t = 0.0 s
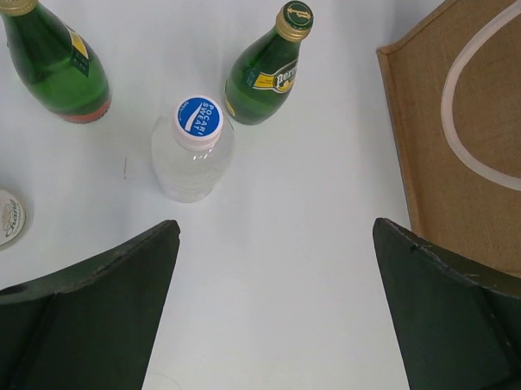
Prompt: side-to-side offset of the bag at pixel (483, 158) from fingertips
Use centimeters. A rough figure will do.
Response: right: 21 centimeters

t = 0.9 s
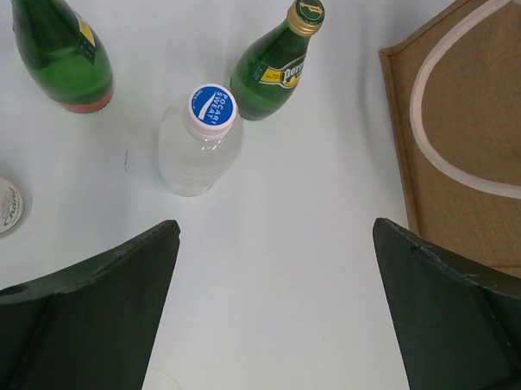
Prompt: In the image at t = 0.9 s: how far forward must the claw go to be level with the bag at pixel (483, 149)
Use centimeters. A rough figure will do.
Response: about 17 centimeters

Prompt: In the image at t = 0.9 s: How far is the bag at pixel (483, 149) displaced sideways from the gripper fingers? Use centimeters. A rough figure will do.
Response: right: 22 centimeters

